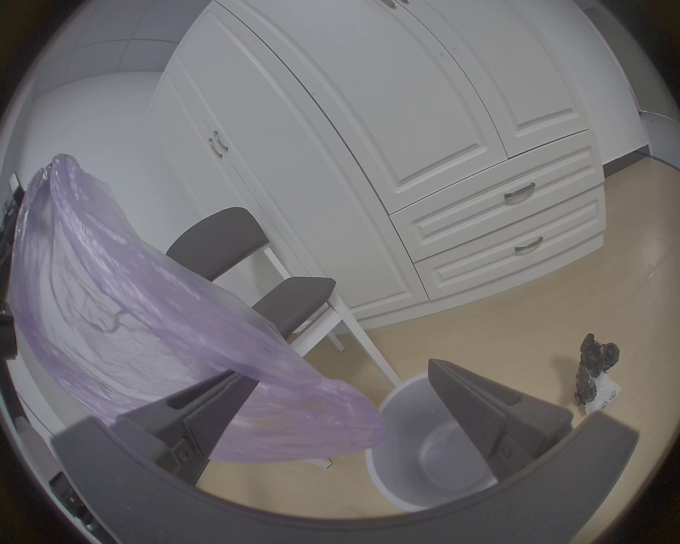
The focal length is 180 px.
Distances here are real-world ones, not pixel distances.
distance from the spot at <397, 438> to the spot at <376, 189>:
62 cm
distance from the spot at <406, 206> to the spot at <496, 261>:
36 cm
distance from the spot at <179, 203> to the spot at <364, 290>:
118 cm
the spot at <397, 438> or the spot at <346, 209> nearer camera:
the spot at <397, 438>
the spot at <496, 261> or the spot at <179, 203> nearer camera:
the spot at <496, 261>
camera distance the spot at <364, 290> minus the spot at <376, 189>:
22 cm
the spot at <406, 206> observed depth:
51 cm
